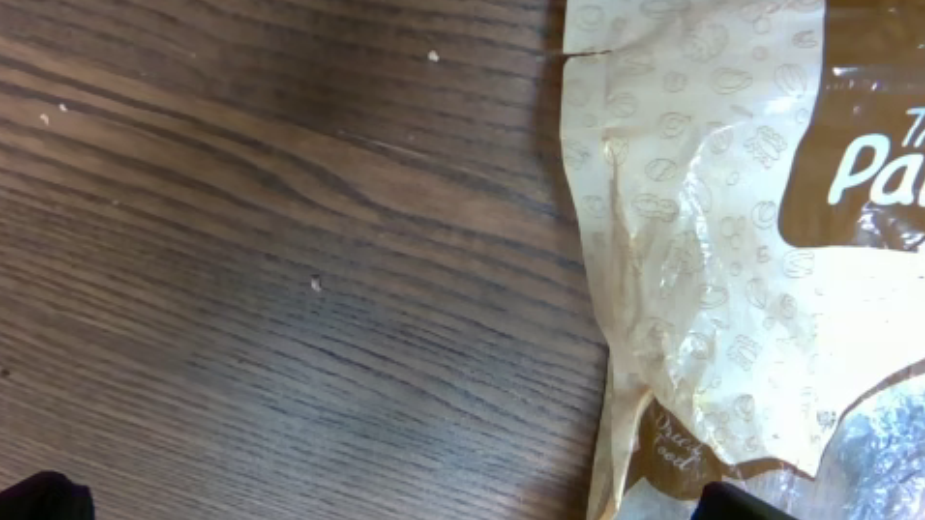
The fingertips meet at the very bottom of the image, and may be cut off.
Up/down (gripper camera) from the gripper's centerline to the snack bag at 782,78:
up
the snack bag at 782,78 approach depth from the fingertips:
4.6 centimeters
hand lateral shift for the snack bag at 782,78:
right: 7.2 centimeters
